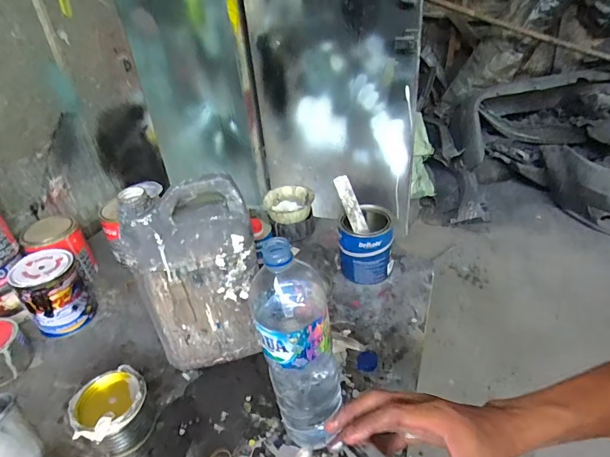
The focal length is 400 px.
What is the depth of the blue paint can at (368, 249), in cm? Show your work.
Edges: (365, 204), (365, 285)
Real size: about 16.5 cm
Apparent size = 285 - 204 = 81 px
Distance from the camera = focal length * real size / apparent size = 400 * 16.5 / 81 = 81.5 cm
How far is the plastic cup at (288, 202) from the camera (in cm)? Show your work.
Edges: (262, 205), (311, 205)
Real size: about 12.0 cm
Apparent size = 311 - 262 = 49 px
Distance from the camera = focal length * real size / apparent size = 400 * 12.0 / 49 = 98.0 cm
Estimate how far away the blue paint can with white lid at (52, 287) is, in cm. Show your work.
Edges: (28, 254), (78, 330)
Real size: about 17.4 cm
Apparent size = sqrt((78 - 28)^2 + (330 - 254)^2) = 91 px
Distance from the camera = focal length * real size / apparent size = 400 * 17.4 / 91 = 76.5 cm
